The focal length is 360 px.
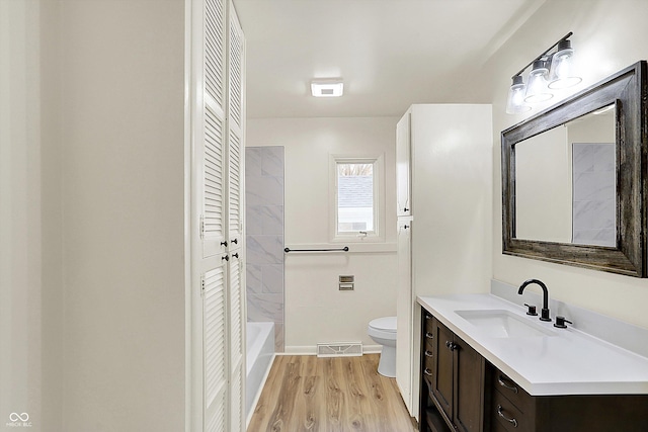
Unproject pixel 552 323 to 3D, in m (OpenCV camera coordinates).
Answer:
(1.07, 0.50, 1.68)

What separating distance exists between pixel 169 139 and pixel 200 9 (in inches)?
18.2

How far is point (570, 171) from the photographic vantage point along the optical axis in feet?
5.40

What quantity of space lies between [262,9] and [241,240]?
119 centimetres

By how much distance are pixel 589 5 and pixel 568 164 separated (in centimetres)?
67

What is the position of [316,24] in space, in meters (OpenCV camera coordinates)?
(-0.04, -1.05, 1.98)

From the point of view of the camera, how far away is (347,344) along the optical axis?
3652 mm

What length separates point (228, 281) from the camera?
157cm

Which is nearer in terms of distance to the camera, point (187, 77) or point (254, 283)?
point (187, 77)

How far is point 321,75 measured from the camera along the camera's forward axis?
2662 mm

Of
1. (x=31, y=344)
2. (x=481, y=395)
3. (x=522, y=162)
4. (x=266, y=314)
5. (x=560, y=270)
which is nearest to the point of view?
(x=31, y=344)

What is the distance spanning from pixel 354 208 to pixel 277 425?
2122 millimetres

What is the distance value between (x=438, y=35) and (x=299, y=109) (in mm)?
1625

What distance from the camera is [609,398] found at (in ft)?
3.57

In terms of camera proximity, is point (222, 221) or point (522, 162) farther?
point (522, 162)

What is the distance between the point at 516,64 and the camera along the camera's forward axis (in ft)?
6.87

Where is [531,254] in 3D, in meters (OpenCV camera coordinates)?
(1.11, 0.21, 1.92)

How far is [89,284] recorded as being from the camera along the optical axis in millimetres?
1056

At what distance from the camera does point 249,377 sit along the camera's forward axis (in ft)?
8.13

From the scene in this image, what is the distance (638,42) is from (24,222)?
203cm

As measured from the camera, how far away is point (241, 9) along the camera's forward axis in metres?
1.83

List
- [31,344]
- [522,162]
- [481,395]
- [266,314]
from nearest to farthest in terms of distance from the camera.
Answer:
[31,344] → [481,395] → [522,162] → [266,314]

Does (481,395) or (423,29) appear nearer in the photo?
(481,395)
